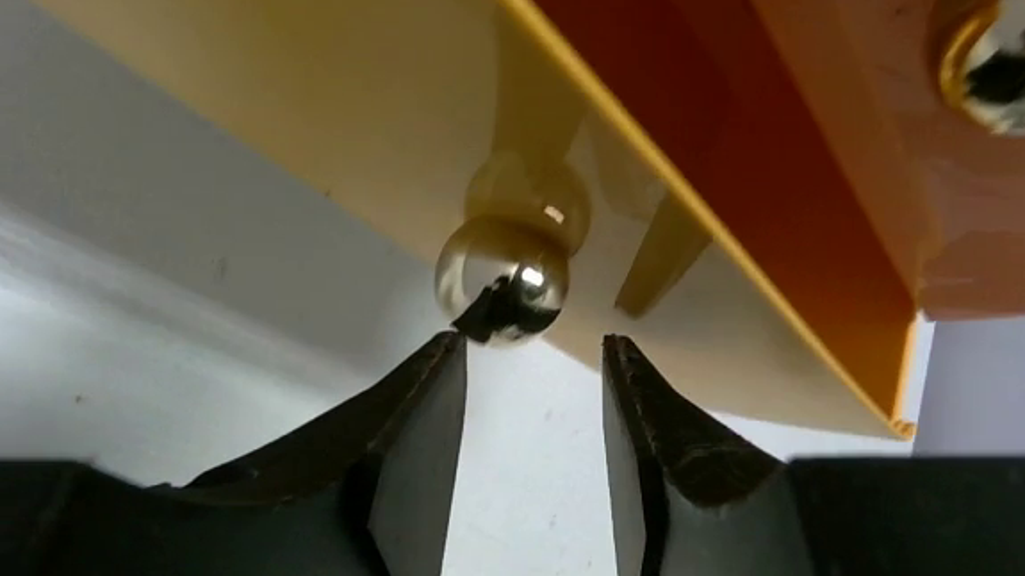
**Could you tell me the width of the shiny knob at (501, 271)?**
about 22 mm

